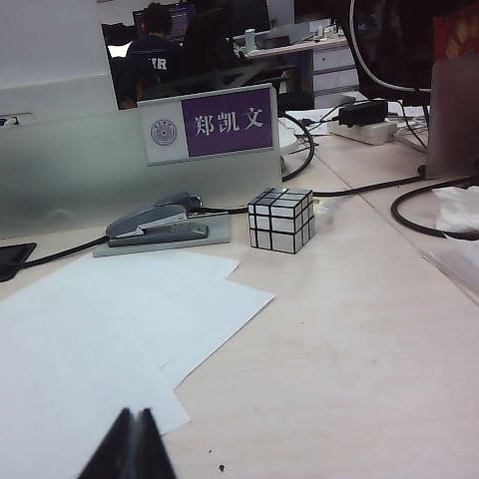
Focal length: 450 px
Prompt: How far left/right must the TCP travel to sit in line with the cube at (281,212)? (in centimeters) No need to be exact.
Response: I'd say 12 cm right.

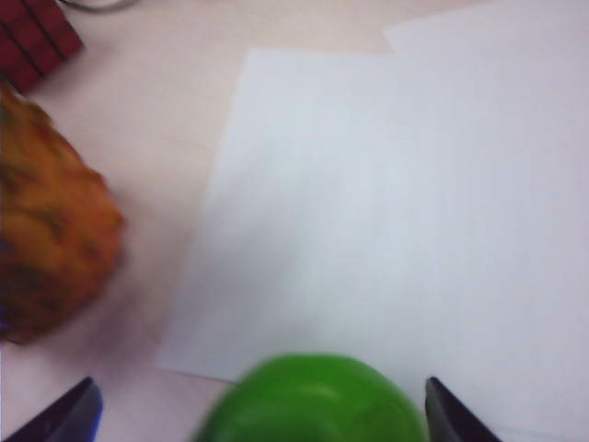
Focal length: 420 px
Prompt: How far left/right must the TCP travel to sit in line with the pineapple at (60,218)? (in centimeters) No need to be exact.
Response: I'd say 8 cm left.

